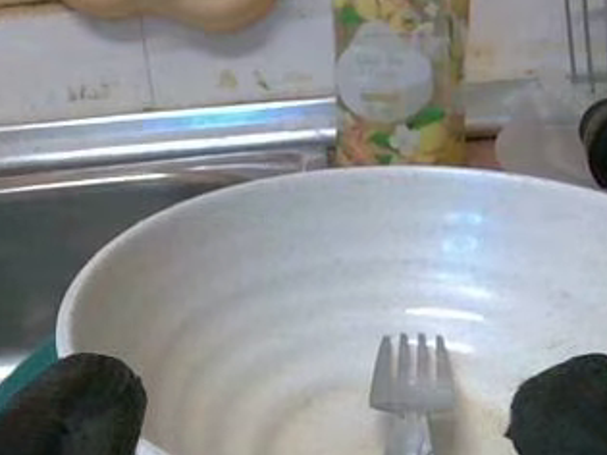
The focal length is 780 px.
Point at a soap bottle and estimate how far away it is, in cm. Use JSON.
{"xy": [401, 16], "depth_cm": 43.5}
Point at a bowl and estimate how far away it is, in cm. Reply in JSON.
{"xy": [251, 301], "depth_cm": 24.2}
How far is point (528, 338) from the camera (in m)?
0.23
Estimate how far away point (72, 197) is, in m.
0.54
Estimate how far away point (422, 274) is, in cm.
24.9
